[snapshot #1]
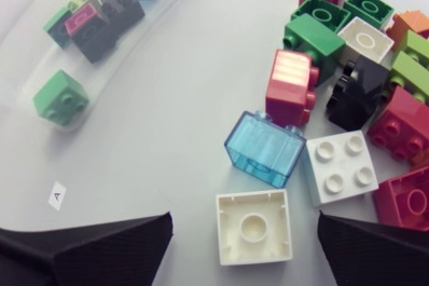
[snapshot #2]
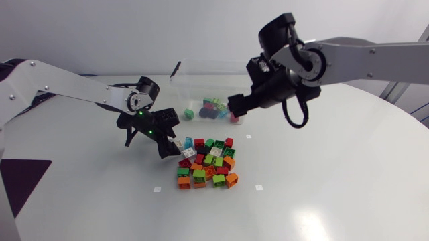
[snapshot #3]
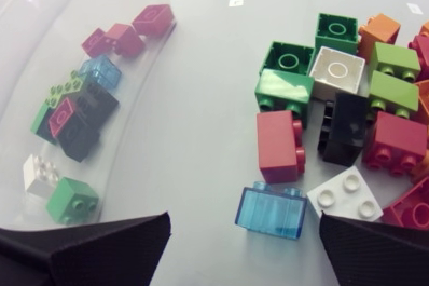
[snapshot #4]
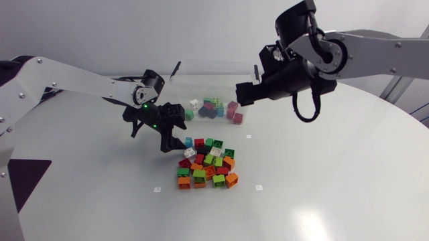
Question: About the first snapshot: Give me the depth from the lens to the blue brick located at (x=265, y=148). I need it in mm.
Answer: 103

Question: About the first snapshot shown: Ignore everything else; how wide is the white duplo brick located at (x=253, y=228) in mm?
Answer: 31

